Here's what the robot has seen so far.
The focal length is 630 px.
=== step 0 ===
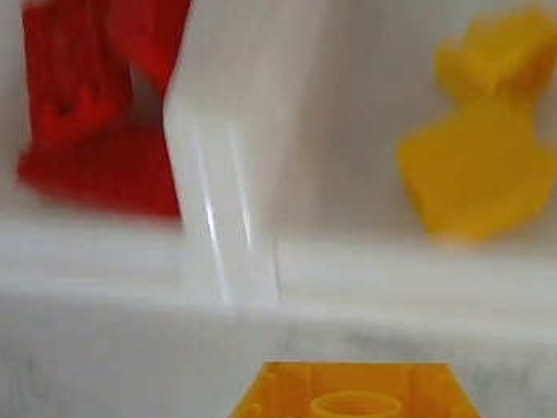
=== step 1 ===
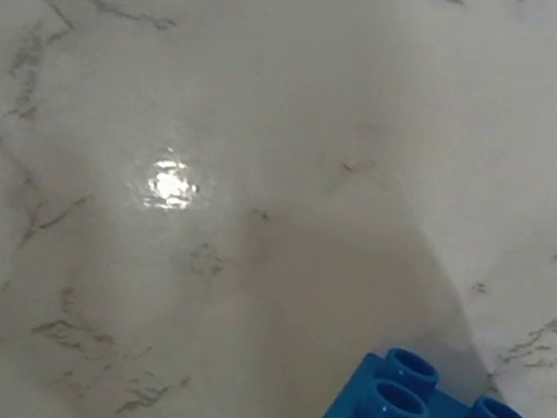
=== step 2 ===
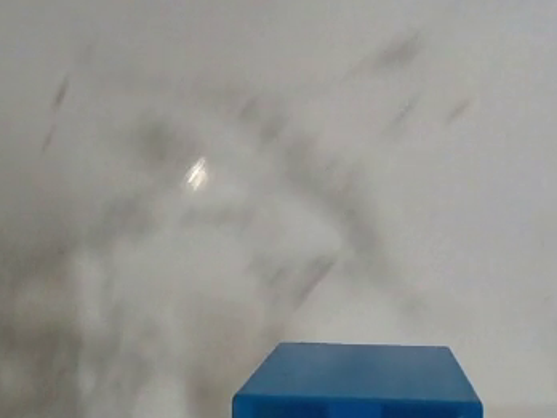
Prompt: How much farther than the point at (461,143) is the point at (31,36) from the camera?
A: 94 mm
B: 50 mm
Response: B

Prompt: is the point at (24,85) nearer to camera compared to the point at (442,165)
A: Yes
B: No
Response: B

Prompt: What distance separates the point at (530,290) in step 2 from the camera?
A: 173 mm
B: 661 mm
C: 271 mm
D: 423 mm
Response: A

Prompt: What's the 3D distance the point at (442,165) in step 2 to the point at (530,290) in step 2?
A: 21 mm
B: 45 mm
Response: B

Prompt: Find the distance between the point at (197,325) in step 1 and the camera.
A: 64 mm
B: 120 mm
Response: B

